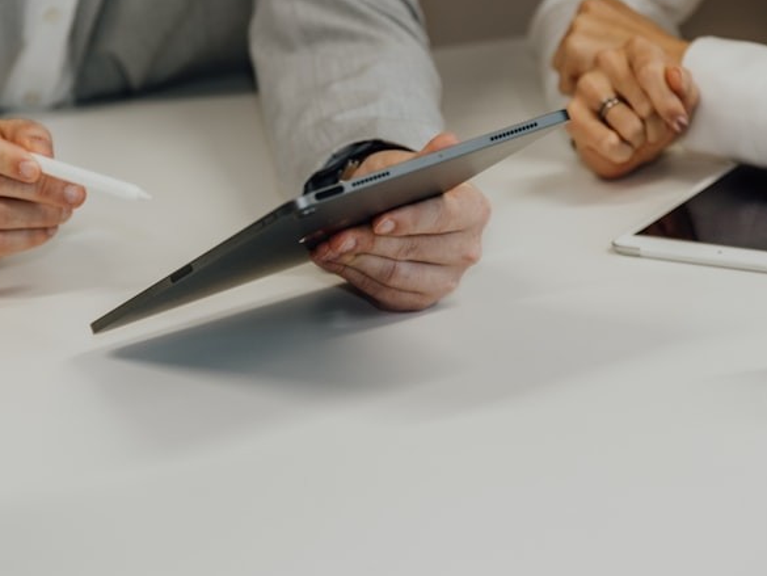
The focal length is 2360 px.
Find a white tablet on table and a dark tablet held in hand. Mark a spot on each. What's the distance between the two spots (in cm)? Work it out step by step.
White tablet on table: pixel (741, 223), depth ≈ 118.3 cm
Dark tablet held in hand: pixel (321, 221), depth ≈ 100.3 cm
Gap across the image ≈ 21.7 cm
Depth gap = 118.3 - 100.3 = 18.0 cm
Straight-line distance = sqrt(gap across the image^2 + depth gap^2) = sqrt(21.7^2 + 18.0^2) = 28.2 cm
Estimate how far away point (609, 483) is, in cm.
95.8
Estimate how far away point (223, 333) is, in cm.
109.6
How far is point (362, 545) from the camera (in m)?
0.927
